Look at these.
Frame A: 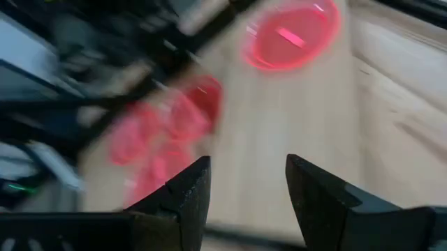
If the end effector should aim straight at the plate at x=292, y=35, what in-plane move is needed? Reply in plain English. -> Adjust 9.6 cm right and 6.6 cm up.
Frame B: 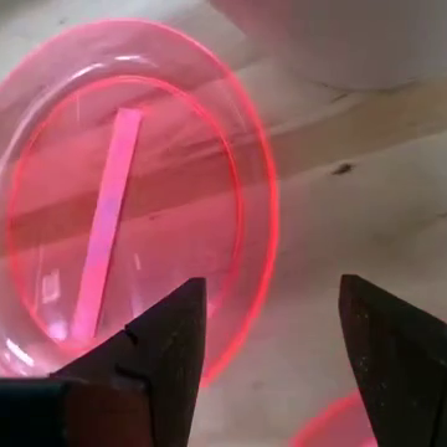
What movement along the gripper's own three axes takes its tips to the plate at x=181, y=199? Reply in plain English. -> 3.2 cm left, 1.0 cm up and 5.6 cm forward.
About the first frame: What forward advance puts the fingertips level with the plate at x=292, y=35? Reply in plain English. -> That'd be 30.9 cm.
